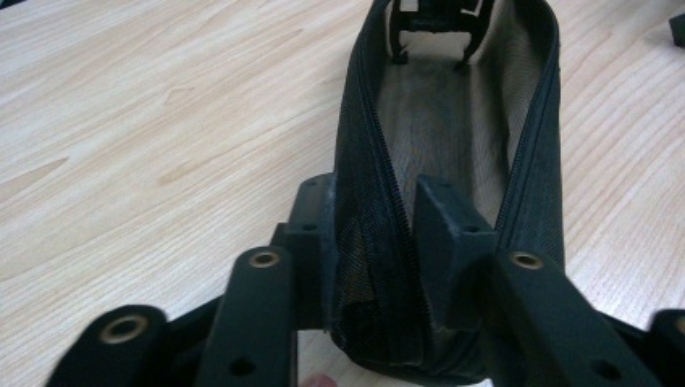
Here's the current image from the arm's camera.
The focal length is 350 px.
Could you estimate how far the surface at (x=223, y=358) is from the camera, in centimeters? 5.0 cm.
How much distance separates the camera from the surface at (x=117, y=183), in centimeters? 19.3 cm.
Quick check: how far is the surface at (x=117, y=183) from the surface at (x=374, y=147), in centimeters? 15.8 cm.
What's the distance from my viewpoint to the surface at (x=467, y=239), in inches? 3.0 in.
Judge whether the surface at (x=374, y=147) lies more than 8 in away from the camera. No.
